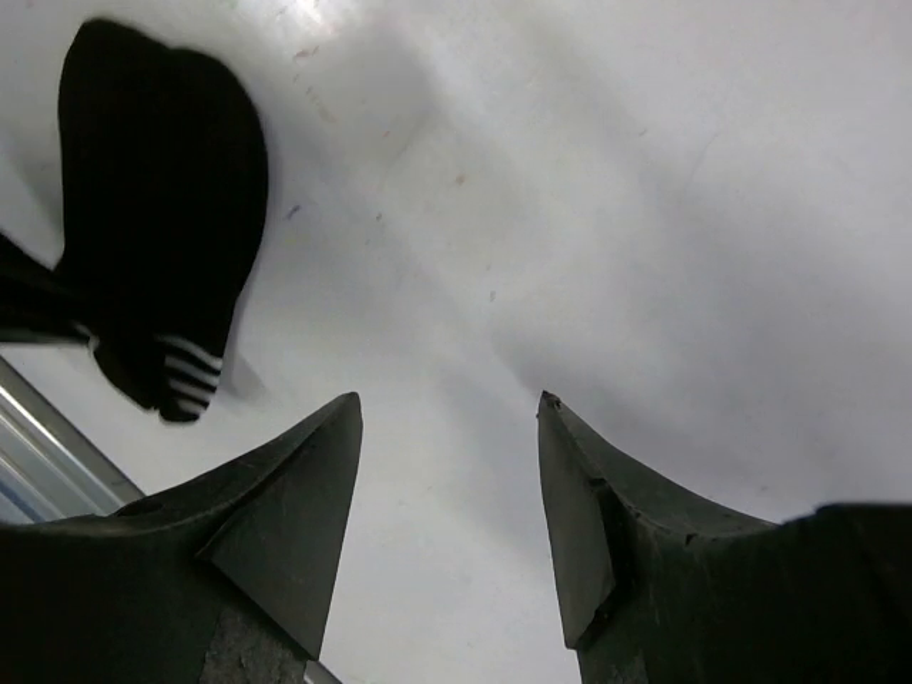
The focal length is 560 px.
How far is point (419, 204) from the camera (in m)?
0.187
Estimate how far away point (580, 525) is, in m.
0.090
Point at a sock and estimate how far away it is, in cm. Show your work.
Location: (166, 171)
Edge pixels: (158, 409), (164, 46)
Size in the image = sqrt((164 - 158)^2 + (409 - 46)^2) = 363 px
True size: about 13.7 cm
Distance from the camera = focal length * true size / size in the image = 560 * 13.7 / 363 = 21.1 cm
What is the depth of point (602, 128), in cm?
16.4
